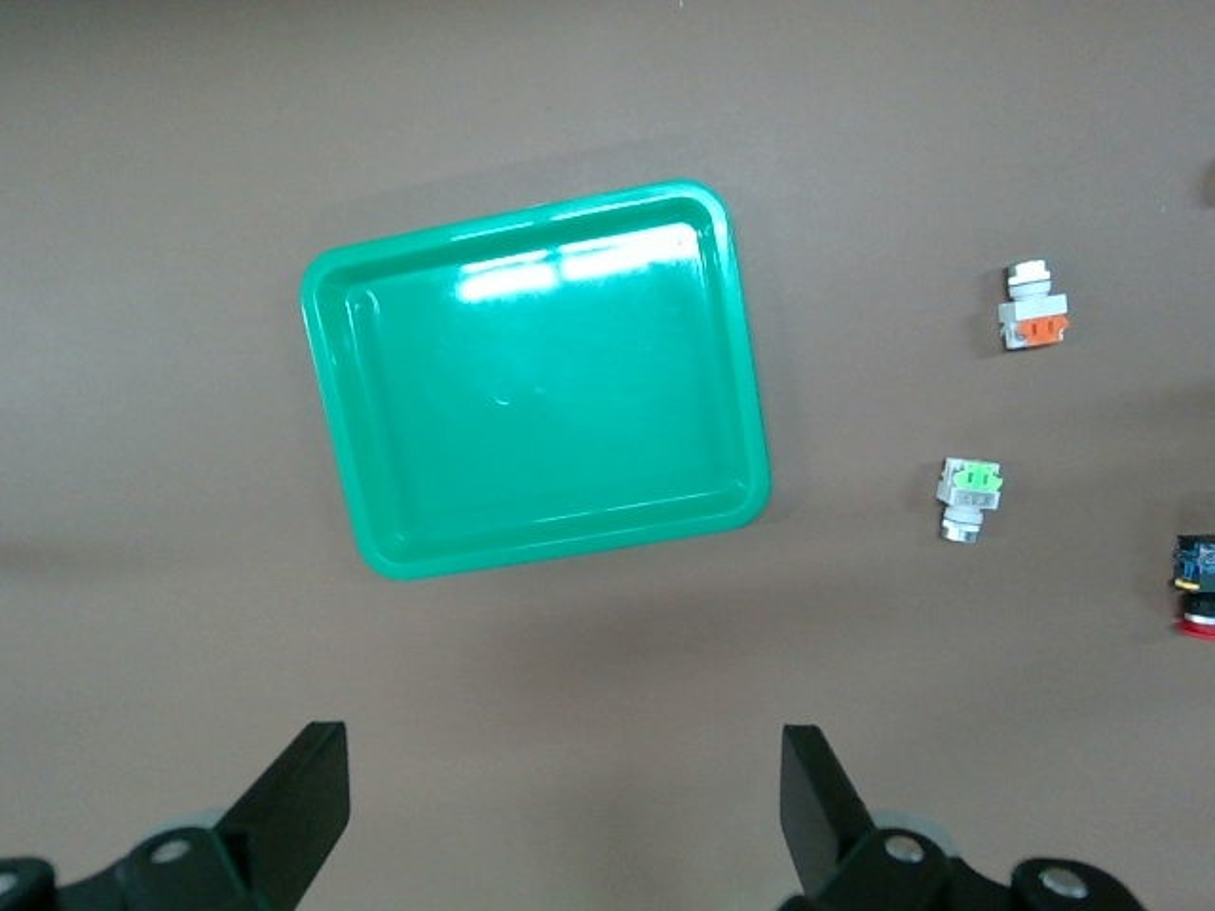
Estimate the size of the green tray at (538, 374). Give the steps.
Actual span ≈ 33.1 cm
Edges: (331, 423), (749, 346)
Apparent span = √((749 - 331)² + (423 - 346)²) = 425 px
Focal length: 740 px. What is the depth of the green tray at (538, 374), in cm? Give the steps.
Distance from the camera = focal length × actual span / apparent span = 740 × 33.1 / 425 = 57.6 cm
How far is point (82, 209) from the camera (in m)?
0.591
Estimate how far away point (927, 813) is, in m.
0.625
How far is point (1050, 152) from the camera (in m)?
0.538
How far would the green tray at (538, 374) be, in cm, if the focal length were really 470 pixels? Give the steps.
Distance from the camera = focal length × actual span / apparent span = 470 × 33.1 / 425 = 36.6 cm
